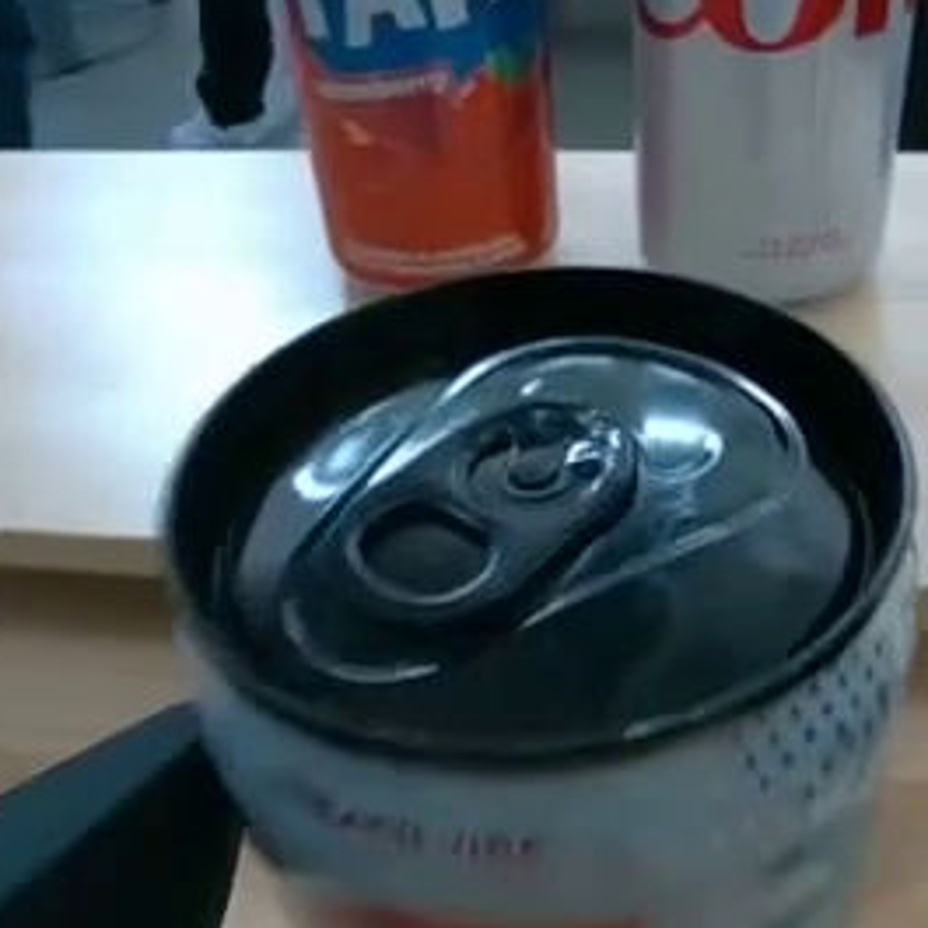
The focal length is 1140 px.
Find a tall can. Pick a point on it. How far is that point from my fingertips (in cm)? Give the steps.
Where the fingertips would meet: at (666, 747), depth ≈ 10.9 cm
Tall can: at (768, 5), depth ≈ 24.0 cm
Forward = object depth - fingertip depth = 24.0 - 10.9 = 13.1 cm
Right of the fingertips ≈ 3.5 cm
Down from the fingertips ≈ -13.5 cm
Straight-line distance = √(forward² + right² + down²) = √(13.1² + 3.5² + (-13.5)²) = 19.1 cm
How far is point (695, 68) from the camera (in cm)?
25.5
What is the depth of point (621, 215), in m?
0.35
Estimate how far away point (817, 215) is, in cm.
27.3
